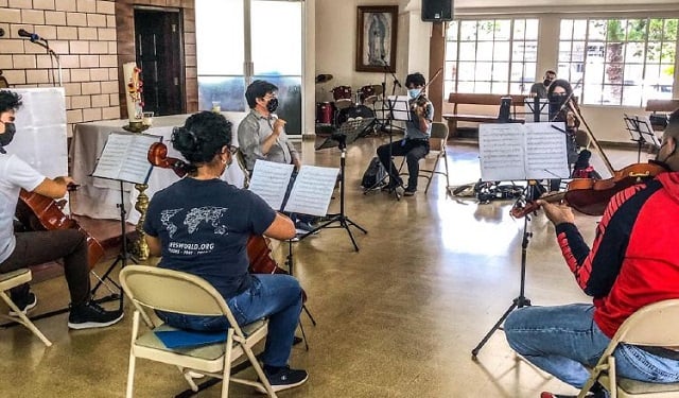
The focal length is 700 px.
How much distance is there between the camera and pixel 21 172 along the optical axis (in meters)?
3.08

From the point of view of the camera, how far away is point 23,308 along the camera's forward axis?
3830 millimetres

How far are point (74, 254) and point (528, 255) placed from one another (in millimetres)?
3065

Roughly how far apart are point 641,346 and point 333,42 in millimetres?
11010

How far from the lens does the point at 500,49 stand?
38.3ft

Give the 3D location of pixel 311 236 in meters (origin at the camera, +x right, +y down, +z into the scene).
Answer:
(-0.22, 0.29, 5.46)

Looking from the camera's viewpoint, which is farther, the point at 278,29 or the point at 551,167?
the point at 278,29

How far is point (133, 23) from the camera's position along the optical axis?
25.4 feet

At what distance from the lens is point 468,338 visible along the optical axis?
3.50 metres

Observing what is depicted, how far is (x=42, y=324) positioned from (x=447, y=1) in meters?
7.01

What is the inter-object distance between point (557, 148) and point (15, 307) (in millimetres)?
2749

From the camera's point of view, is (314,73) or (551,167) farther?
(314,73)

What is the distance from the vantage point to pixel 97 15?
7.00 meters

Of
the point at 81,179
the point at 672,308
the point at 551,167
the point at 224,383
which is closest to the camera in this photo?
the point at 672,308

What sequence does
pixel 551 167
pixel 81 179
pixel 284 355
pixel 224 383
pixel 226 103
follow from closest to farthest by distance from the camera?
pixel 224 383, pixel 284 355, pixel 551 167, pixel 81 179, pixel 226 103

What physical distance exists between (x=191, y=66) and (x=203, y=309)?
23.8 ft

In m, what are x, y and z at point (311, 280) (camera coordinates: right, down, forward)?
(-0.18, 0.51, 4.39)

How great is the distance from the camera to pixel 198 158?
2482mm

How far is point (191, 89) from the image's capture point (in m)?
9.12

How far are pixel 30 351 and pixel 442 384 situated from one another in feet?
6.35

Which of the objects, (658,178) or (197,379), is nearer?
(658,178)

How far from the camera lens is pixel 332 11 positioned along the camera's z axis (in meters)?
12.4

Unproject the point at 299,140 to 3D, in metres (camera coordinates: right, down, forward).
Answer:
(-0.64, -0.93, 11.20)
